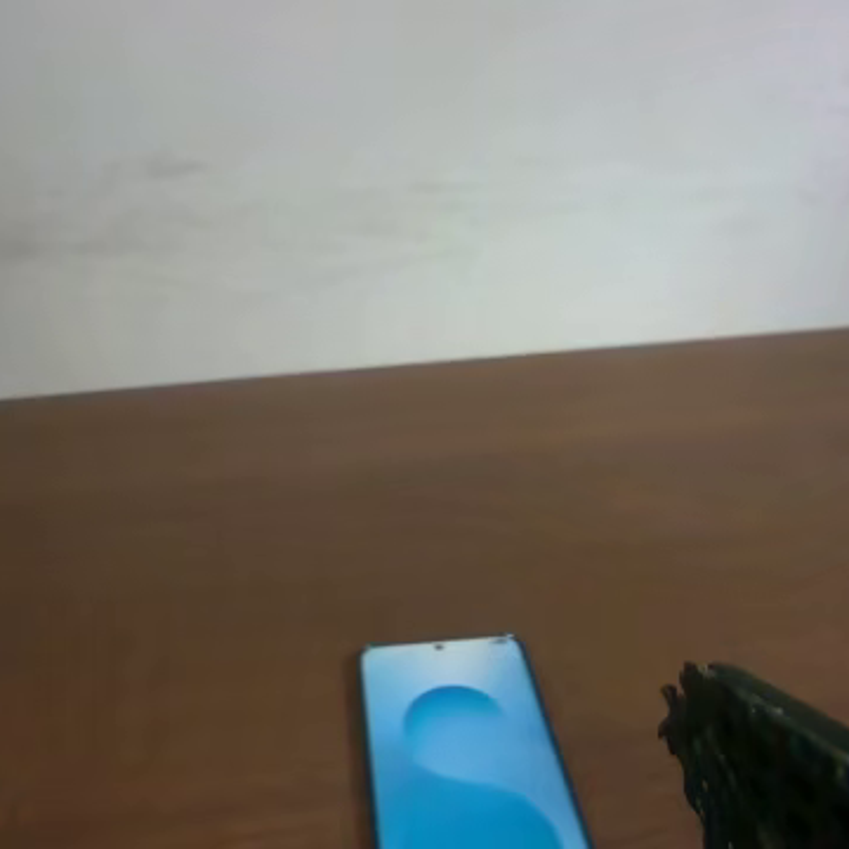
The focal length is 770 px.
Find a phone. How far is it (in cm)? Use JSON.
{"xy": [470, 786], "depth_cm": 28.8}
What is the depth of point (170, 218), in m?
0.56
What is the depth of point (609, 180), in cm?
58.3
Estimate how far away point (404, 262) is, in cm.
59.7
